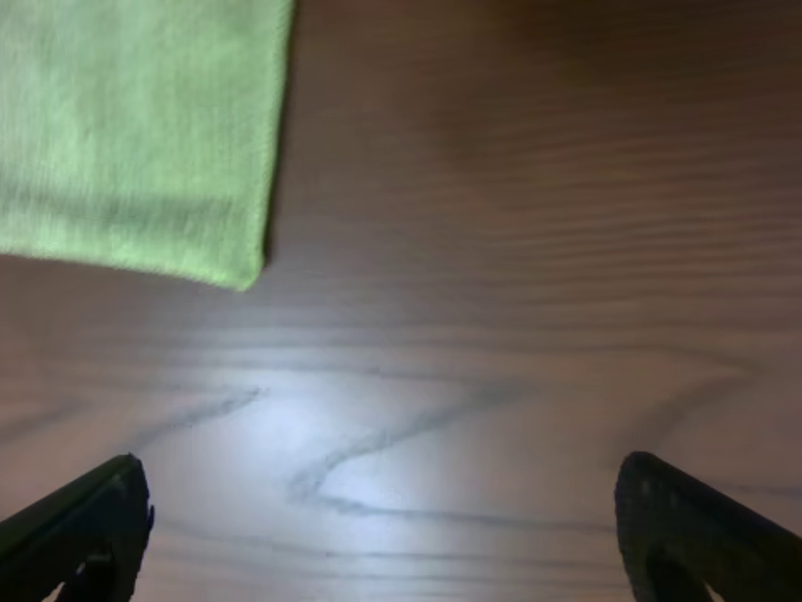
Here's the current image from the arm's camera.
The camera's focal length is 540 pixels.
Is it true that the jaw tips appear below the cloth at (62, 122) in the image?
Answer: yes
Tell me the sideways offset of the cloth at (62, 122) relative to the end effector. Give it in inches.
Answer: 5.0 left
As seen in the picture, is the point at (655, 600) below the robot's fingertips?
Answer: yes
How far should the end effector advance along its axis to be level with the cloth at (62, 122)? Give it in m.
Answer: 0.153
